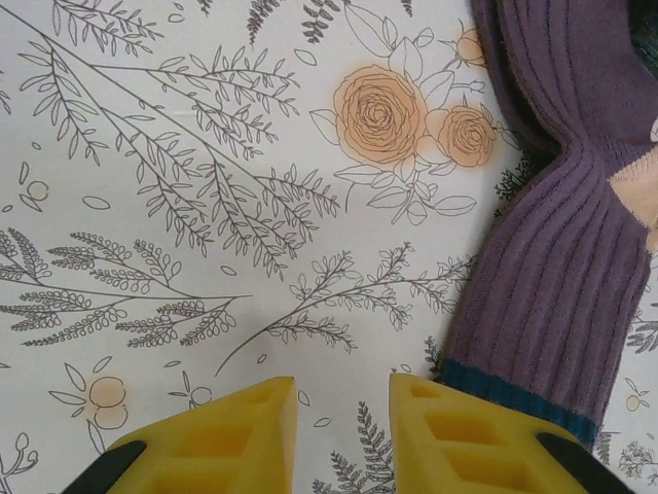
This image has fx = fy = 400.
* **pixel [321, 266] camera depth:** 151 millimeters
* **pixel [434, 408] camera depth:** 73 millimeters
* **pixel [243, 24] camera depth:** 143 millimeters
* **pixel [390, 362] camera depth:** 159 millimeters
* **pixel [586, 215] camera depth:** 174 millimeters
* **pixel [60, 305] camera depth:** 125 millimeters
